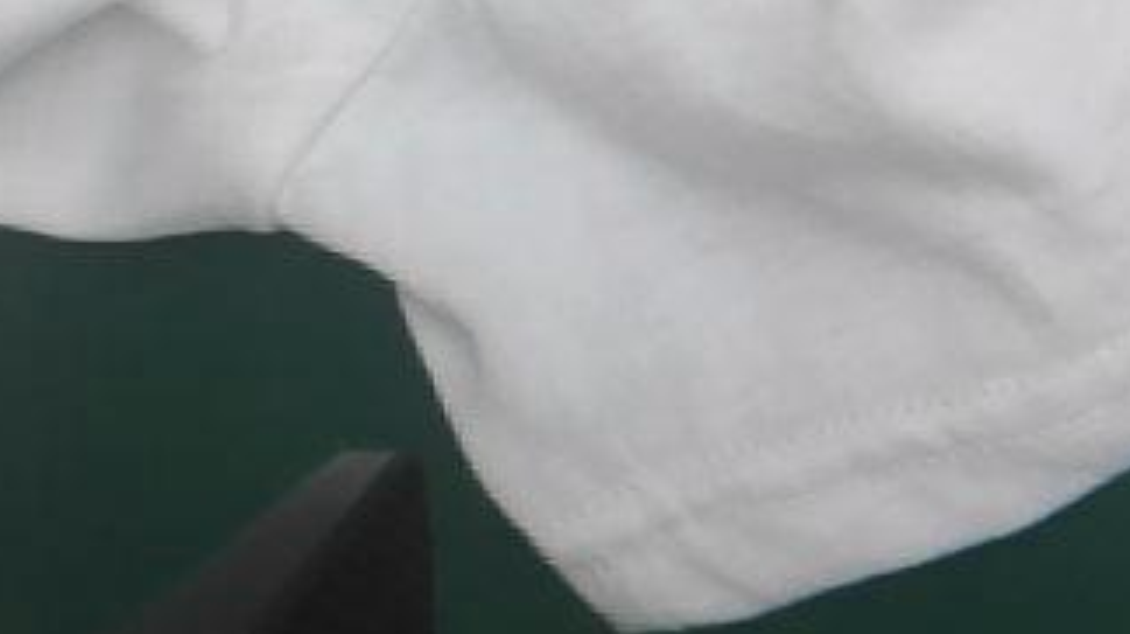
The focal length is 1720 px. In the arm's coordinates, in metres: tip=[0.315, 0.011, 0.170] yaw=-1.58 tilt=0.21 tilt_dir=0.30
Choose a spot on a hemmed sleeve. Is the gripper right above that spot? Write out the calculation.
Hemmed sleeve: pixel (851, 145)
Going straight down, the gripper lands at: (867, 284)
Error right in the picture ≈ -0.002 m
Error up in the picture ≈ 0.017 m
Picture right, in the arm's axes = (cos(yaw), sin(yaw)) = (cos(-1.58), sin(-1.58)) = (-0.009, -1.000)
Picture up, in the arm's axes = (-sin(yaw), cos(yaw)) = (1.000, -0.009)
Move = error right · picture right + error up · picture up = -0.002 · (-0.009, -1.000) + 0.017 · (1.000, -0.009) = (0.017, 0.002) m
New position = tip + move = (0.315, 0.011) + (0.017, 0.002) = (0.332, 0.013) m
Length of the move = √(0.017² + 0.002²) = 0.017 m
Lined up (within 0.02 m)? 0.017 < 0.02, so yes
